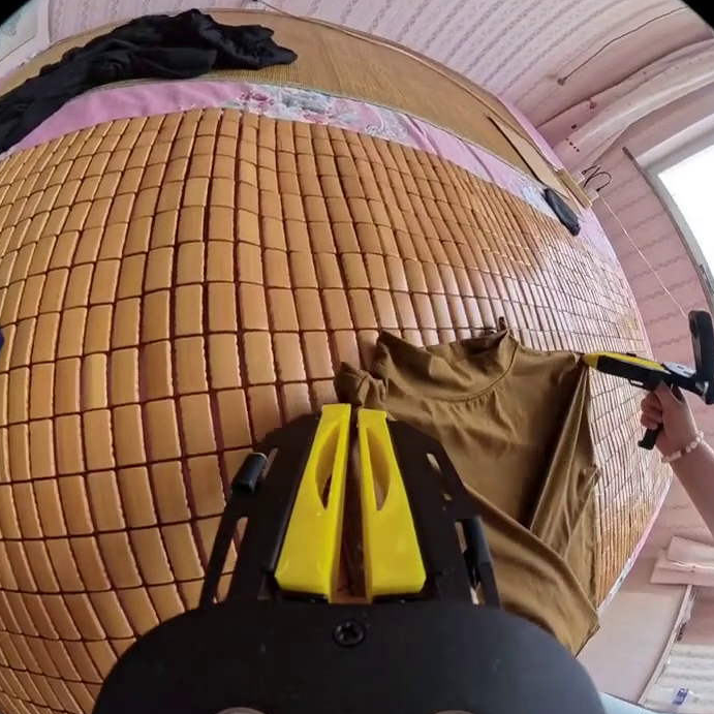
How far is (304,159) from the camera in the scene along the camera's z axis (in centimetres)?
29.8

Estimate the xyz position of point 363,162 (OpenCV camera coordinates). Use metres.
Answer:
(0.007, -0.253, 0.337)

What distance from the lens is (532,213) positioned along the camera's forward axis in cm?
55.8

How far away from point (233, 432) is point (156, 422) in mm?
52

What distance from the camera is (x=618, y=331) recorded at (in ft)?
2.122

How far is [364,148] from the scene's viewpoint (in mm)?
355

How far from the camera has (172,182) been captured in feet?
0.714

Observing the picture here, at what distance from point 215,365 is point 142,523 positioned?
11.5 cm

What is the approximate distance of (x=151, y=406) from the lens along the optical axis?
0.159 m

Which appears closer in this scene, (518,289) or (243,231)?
(243,231)

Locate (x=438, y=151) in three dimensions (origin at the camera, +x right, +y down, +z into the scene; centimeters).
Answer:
(14.2, -37.6, 45.0)

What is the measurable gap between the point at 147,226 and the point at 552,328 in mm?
542

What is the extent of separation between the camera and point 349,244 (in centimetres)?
27.6

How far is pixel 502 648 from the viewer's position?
3.2 centimetres

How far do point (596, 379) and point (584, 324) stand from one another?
120 millimetres

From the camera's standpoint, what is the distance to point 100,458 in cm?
13.4

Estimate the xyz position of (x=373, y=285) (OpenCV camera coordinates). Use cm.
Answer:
(1.5, -6.7, 27.0)

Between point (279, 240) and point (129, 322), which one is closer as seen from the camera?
point (129, 322)

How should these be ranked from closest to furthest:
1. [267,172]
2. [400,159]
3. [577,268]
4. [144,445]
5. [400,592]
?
[400,592], [144,445], [267,172], [400,159], [577,268]

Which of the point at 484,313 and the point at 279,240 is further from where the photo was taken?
the point at 484,313

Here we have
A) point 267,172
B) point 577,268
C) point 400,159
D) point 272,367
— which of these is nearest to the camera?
point 272,367

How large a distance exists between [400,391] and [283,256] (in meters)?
0.151

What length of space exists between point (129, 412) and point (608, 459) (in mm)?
696
